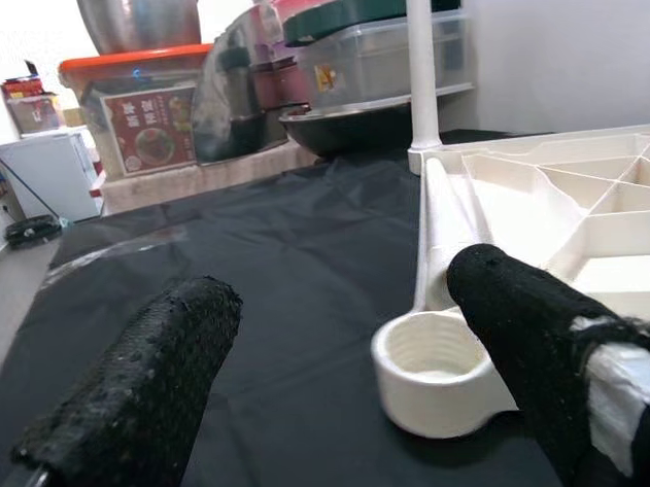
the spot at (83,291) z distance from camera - 40.6 centimeters
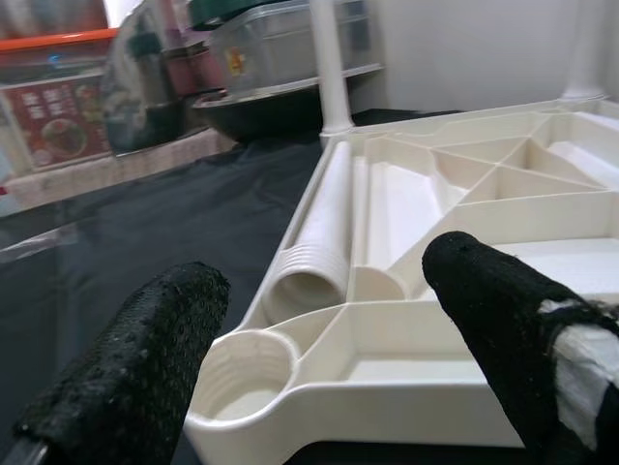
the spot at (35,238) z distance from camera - 46.6 centimeters
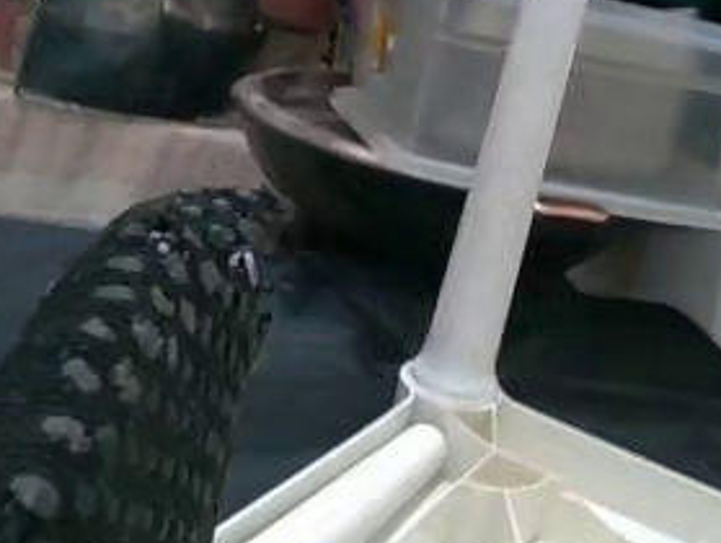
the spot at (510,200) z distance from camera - 49.0 centimeters
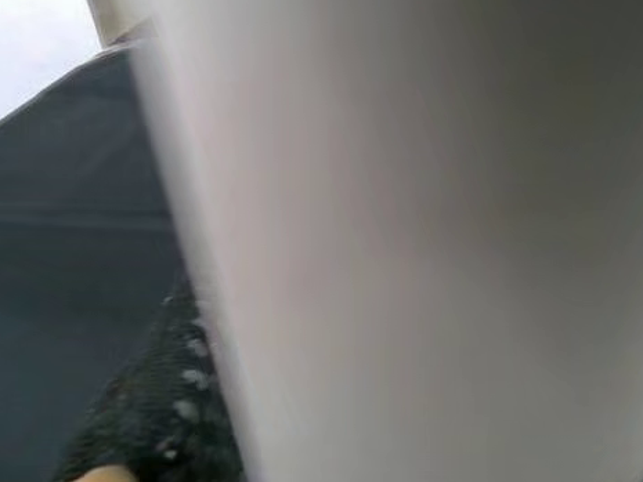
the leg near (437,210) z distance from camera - 5.7 centimeters
